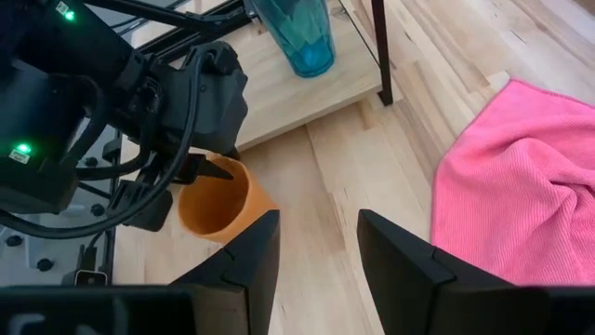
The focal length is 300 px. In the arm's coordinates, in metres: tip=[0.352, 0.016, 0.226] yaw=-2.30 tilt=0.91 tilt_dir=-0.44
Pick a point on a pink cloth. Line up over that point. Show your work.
Pink cloth: pixel (513, 217)
Spot straight below the gripper: (385, 293)
Gap right in the image ~ 0.126 m
Gap up in the image ~ 0.058 m
Image right, in the arm's axes = (cos(yaw), sin(yaw)) = (cos(-2.30), sin(-2.30)) = (-0.666, -0.746)
Image up, in the arm's axes = (-sin(yaw), cos(yaw)) = (0.746, -0.666)
Move = gap right * image right + gap up * image up = 0.126 * (-0.666, -0.746) + 0.058 * (0.746, -0.666) = (-0.041, -0.133) m
New position = tip + move = (0.352, 0.016) + (-0.041, -0.133) = (0.311, -0.117) m
Distance to move = sqrt((-0.041)**2 + (-0.133)**2) = 0.139 m
Lined up to begin with (within 0.02 m)? 0.139 >= 0.02, so no
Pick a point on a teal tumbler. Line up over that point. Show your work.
Teal tumbler: pixel (294, 19)
Spot straight below the gripper: (385, 293)
Gap right in the image ~ -0.047 m
Gap up in the image ~ 0.268 m
Image right, in the arm's axes = (cos(yaw), sin(yaw)) = (cos(-2.30), sin(-2.30)) = (-0.666, -0.746)
Image up, in the arm's axes = (-sin(yaw), cos(yaw)) = (0.746, -0.666)
Move = gap right * image right + gap up * image up = -0.047 * (-0.666, -0.746) + 0.268 * (0.746, -0.666) = (0.231, -0.143) m
New position = tip + move = (0.352, 0.016) + (0.231, -0.143) = (0.583, -0.127) m
Distance to move = sqrt(0.231**2 + (-0.143)**2) = 0.272 m
Lined up to begin with (within 0.02 m)? 0.272 >= 0.02, so no
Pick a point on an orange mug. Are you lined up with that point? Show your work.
Orange mug: pixel (221, 204)
Spot straight below the gripper: (385, 293)
Gap right in the image ~ -0.165 m
Gap up in the image ~ 0.096 m
Image right, in the arm's axes = (cos(yaw), sin(yaw)) = (cos(-2.30), sin(-2.30)) = (-0.666, -0.746)
Image up, in the arm's axes = (-sin(yaw), cos(yaw)) = (0.746, -0.666)
Move = gap right * image right + gap up * image up = -0.165 * (-0.666, -0.746) + 0.096 * (0.746, -0.666) = (0.182, 0.059) m
New position = tip + move = (0.352, 0.016) + (0.182, 0.059) = (0.534, 0.075) m
Distance to move = sqrt(0.182**2 + 0.059**2) = 0.191 m
Lined up (within 0.02 m)? 0.191 >= 0.02, so no
